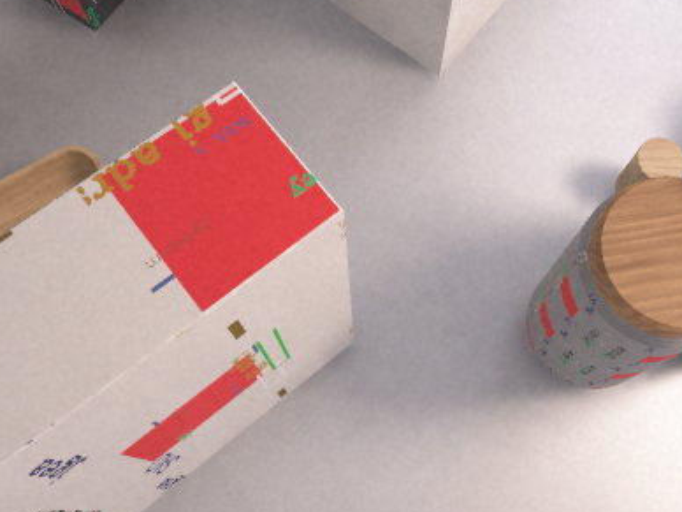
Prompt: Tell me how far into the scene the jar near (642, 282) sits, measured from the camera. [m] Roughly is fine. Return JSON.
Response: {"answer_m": 0.33}

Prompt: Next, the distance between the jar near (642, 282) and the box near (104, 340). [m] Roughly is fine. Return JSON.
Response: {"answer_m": 0.21}

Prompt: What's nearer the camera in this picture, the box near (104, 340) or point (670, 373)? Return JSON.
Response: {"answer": "box near (104, 340)"}

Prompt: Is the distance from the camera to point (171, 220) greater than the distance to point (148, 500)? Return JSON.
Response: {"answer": false}

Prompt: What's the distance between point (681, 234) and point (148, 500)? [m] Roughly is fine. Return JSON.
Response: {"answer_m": 0.29}

